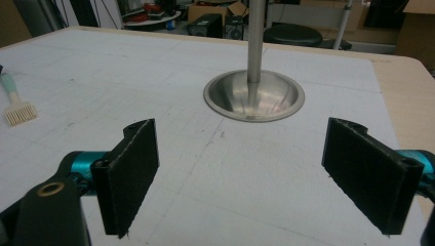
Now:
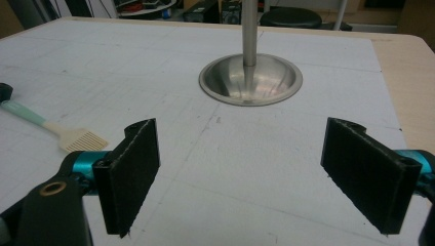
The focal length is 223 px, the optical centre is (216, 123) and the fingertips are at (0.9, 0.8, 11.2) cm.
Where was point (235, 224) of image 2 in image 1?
[237, 240]
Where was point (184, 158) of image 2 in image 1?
[188, 171]
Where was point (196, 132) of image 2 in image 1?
[200, 146]
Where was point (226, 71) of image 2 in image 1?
[230, 86]
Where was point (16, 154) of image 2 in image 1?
[23, 161]
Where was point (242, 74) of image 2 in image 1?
[246, 90]
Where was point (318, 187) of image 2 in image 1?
[320, 204]
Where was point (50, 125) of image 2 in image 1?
[57, 133]
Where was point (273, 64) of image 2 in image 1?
[276, 81]
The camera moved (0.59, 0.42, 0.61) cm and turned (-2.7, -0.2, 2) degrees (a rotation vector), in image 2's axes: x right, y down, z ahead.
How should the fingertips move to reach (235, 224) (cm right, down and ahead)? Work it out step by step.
Match in image 1: (237, 240)
Lens distortion: small
Without the rotation = (237, 240) rotated by (2.7, 0.2, -2) degrees = (241, 226)
Disparity in x = 241 - 235 = 6 px, too small to triangulate
Depth ≈ 16.4 cm
Right of the camera = (x - centre x) * depth / focal length = (235 - 216) * 16.4 / 223 = 1.4 cm
Down from the camera = (y - centre y) * depth / focal length = (224 - 123) * 16.4 / 223 = 7.4 cm
Offset = (right, down, depth) - fingertips = (1.4, 7.4, 16.4) - (0.9, 0.8, 11.2) = (0.5, 6.6, 5.2) cm
Between the fingers? no
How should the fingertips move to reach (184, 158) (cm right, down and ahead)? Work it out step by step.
Match in image 1: (188, 171)
Lens distortion: small
Without the rotation = (188, 171) rotated by (2.7, 0.2, -2) degrees = (191, 161)
Disparity in x = 191 - 184 = 7 px, too small to triangulate
Depth ≈ 21.6 cm
Right of the camera = (x - centre x) * depth / focal length = (184 - 216) * 21.6 / 223 = -3.1 cm
Down from the camera = (y - centre y) * depth / focal length = (158 - 123) * 21.6 / 223 = 3.4 cm
Offset = (right, down, depth) - fingertips = (-3.1, 3.4, 21.6) - (0.9, 0.8, 11.2) = (-4.0, 2.6, 10.4) cm
Between the fingers? no
